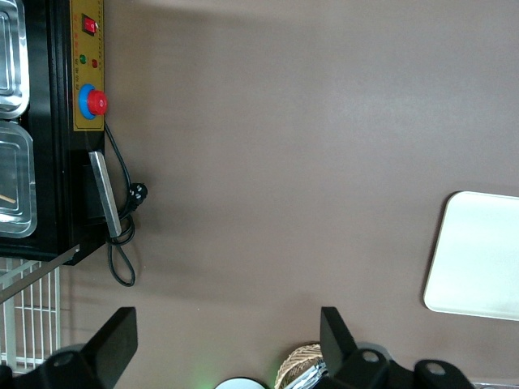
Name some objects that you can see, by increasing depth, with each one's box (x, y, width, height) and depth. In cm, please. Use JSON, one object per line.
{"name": "black machine", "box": [0, 0, 107, 264], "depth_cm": 45.9}
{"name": "clear plastic container", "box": [0, 122, 37, 116], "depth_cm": 46.6}
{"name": "black power cord", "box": [105, 122, 43, 165], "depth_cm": 58.7}
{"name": "white rectangular tray", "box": [424, 192, 95, 128], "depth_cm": 63.3}
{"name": "wicker basket", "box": [275, 344, 48, 45], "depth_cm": 64.7}
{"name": "white wire rack", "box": [0, 258, 61, 116], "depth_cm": 67.9}

